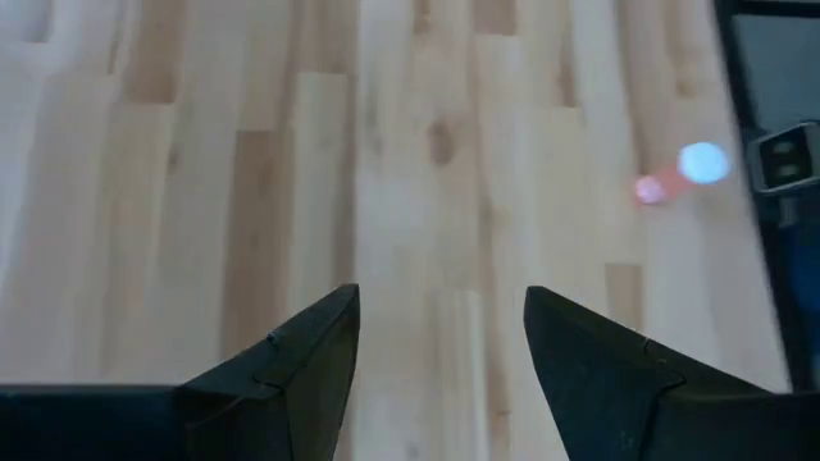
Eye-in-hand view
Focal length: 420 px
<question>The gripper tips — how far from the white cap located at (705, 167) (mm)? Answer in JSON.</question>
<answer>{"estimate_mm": 245}</answer>
